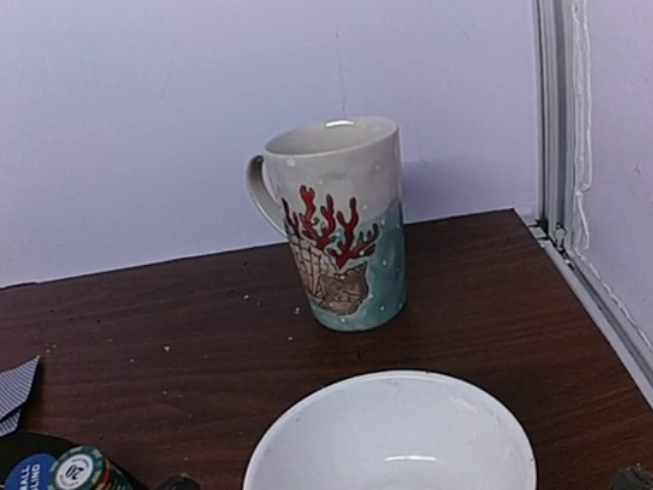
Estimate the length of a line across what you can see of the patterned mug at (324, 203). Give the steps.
Actual size ≈ 15.2 cm
Edge pixels: (321, 123), (330, 327)
Apparent size = √((330 − 321)² + (327 − 123)²) = 204 px
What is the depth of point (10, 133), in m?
0.418
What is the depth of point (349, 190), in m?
0.292
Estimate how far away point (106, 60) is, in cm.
40.2
